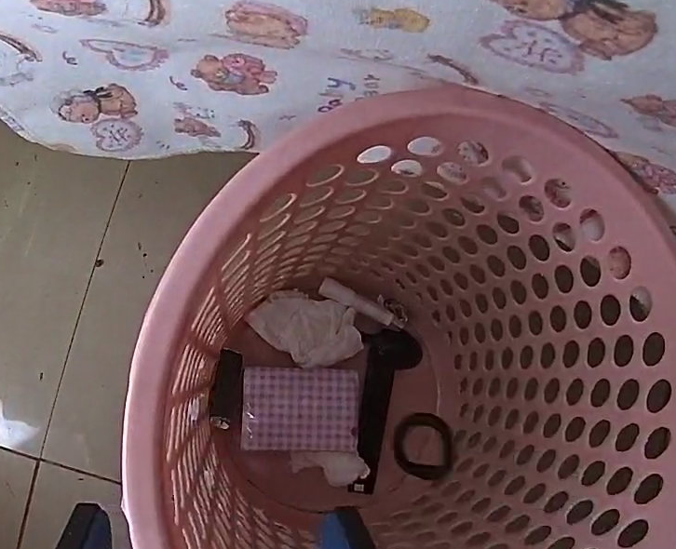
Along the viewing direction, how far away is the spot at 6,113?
Depth: 8.9 inches.
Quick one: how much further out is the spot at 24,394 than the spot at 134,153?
The gap is 1.8 inches.
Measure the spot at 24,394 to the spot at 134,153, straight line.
I'd say 7.1 inches.
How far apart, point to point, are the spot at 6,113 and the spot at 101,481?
About 9.6 inches apart.
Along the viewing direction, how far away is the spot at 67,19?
It's roughly 6.2 inches from the lens.
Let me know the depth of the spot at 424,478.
Somewhere near 15.0 inches.
